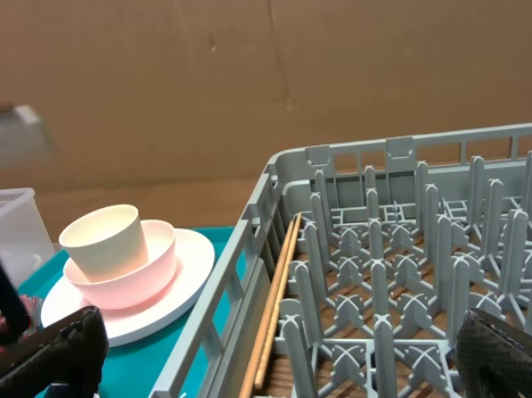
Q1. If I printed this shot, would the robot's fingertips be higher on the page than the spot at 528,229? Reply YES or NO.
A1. NO

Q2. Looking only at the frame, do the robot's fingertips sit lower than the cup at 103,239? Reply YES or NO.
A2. YES

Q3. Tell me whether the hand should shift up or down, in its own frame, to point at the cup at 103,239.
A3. down

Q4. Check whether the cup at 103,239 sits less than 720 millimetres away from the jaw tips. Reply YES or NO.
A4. YES

